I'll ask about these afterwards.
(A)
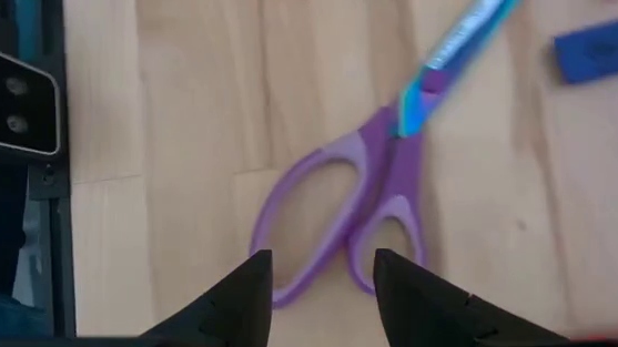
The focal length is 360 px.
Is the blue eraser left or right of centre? right
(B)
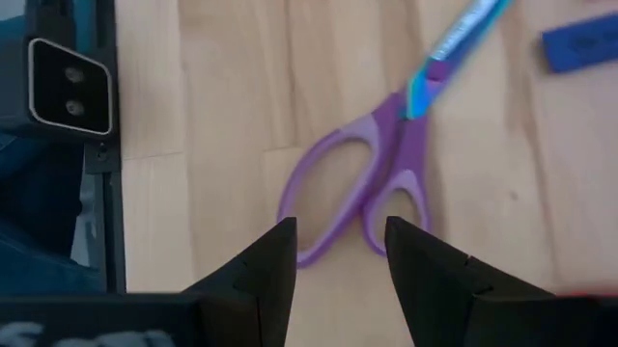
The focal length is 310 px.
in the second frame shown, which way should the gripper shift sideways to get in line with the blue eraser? right
